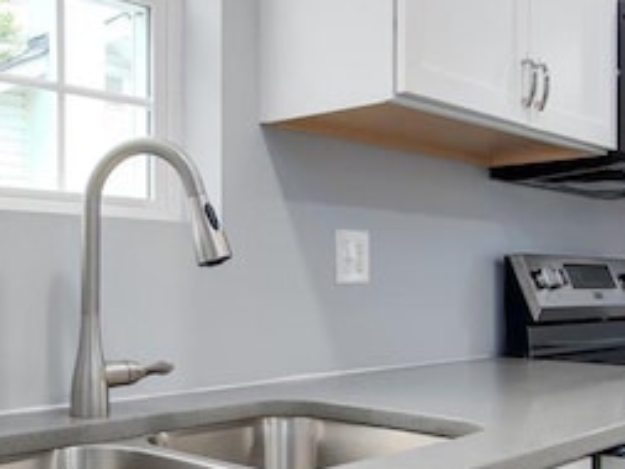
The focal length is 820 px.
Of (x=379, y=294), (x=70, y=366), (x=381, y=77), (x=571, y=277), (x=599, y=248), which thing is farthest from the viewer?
(x=599, y=248)

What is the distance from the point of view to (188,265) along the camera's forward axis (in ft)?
5.06

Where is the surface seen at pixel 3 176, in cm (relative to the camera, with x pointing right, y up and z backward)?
(-54, 10, -137)

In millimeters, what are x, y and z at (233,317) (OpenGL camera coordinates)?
(-161, -166, -1622)

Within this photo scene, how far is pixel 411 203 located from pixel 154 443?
106 cm

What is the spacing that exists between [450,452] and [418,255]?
1.11 meters

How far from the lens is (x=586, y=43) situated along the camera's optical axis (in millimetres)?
2129

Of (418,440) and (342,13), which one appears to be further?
(342,13)

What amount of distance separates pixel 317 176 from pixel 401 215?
0.32 meters

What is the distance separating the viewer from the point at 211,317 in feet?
5.17

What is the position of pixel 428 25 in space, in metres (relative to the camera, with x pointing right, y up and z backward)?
(0.21, 0.38, -1.62)

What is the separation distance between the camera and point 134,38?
166 centimetres

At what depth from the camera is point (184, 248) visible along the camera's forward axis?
1537mm

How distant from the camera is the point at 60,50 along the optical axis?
150cm

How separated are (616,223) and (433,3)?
183cm

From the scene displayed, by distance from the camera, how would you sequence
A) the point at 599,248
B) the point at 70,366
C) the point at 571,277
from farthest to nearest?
the point at 599,248
the point at 571,277
the point at 70,366

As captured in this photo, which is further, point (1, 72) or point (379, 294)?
point (379, 294)

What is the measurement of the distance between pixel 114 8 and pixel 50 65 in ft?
0.71

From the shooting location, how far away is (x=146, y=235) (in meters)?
1.47

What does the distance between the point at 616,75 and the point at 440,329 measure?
2.55 ft

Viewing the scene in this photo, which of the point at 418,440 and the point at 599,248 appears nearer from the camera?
the point at 418,440

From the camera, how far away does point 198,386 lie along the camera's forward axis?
1.54 meters

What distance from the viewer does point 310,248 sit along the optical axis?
1.81 meters
